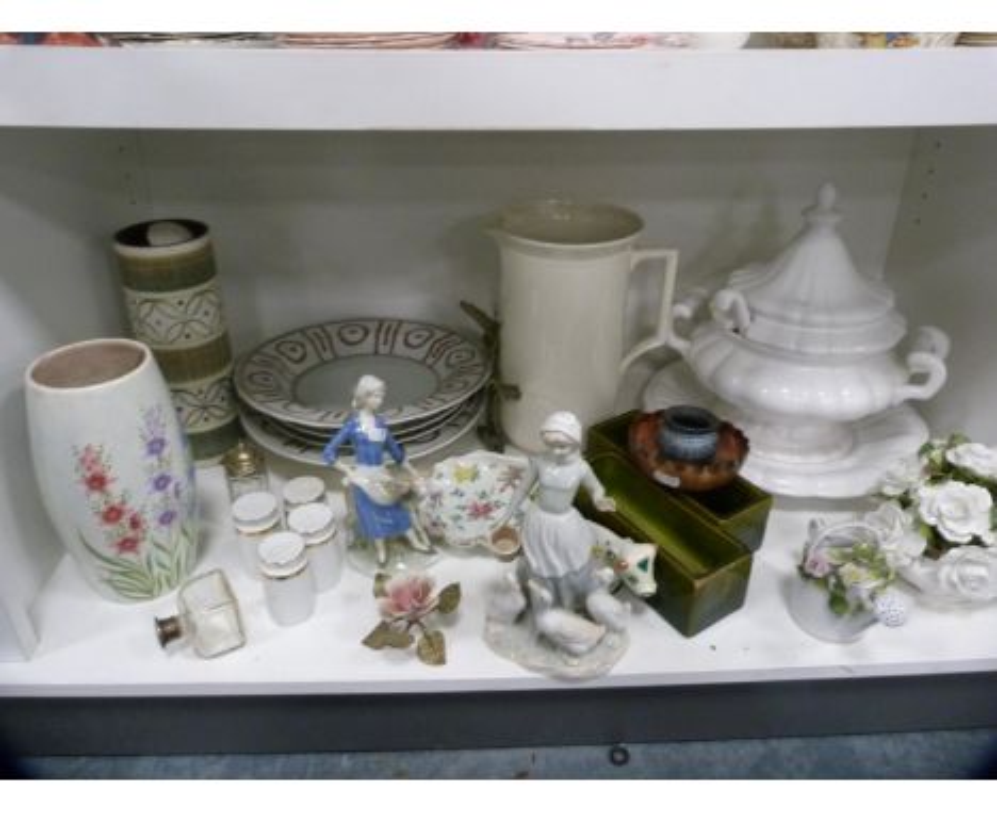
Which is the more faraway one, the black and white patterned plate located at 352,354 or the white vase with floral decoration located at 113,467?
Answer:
the black and white patterned plate
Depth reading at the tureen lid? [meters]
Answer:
1.21 metres
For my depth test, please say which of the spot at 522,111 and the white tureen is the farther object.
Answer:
the white tureen
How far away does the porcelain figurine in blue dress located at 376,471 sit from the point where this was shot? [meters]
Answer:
1.15 metres
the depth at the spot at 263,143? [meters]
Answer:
1.36 metres
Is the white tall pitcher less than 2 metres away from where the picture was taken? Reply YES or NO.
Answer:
YES
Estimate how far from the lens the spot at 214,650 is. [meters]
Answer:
1.12 metres
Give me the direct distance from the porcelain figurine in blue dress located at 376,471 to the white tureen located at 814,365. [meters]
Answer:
0.46 metres
